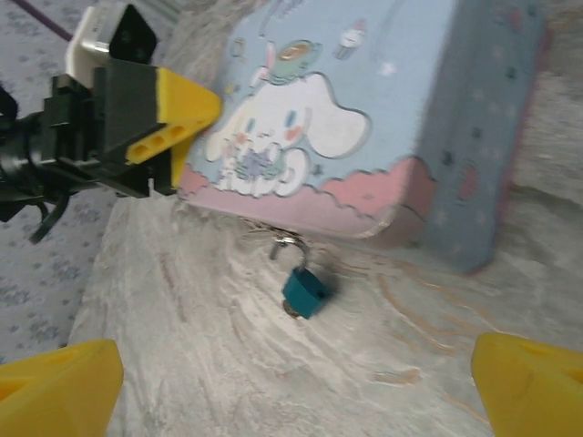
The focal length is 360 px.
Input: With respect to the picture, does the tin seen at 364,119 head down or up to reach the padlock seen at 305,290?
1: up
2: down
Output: 2
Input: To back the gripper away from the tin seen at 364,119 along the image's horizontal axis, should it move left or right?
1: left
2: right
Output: 1
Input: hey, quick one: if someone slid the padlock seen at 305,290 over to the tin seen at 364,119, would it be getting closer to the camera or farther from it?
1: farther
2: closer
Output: 2
